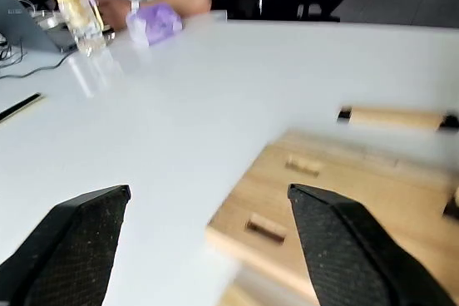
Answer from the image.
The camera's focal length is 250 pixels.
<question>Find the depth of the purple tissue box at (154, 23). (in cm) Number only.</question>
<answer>67.1</answer>
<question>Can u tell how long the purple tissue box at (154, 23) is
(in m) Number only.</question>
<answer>0.145</answer>
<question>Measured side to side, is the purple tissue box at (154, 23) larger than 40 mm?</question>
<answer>Yes.</answer>
